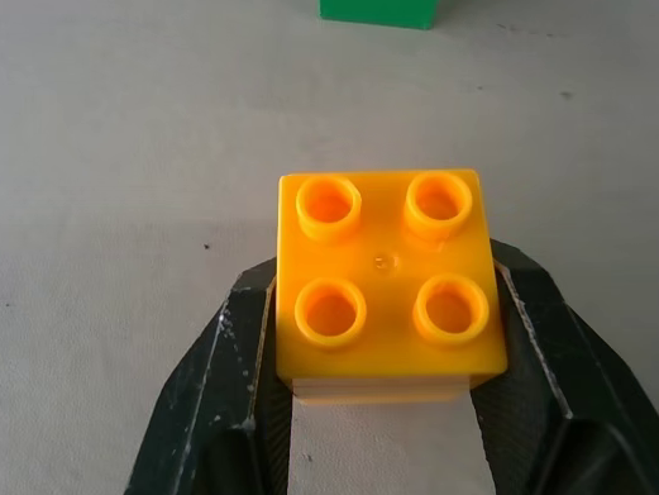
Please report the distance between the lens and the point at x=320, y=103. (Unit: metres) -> Close to 0.147 m.
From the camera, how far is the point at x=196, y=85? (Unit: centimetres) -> 14.9 cm.
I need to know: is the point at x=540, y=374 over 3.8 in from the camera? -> no
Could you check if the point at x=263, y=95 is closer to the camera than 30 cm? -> yes
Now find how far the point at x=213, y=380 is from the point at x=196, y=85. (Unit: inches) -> That's roughly 4.4 in.
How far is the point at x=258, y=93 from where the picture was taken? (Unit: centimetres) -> 14.8 cm from the camera.
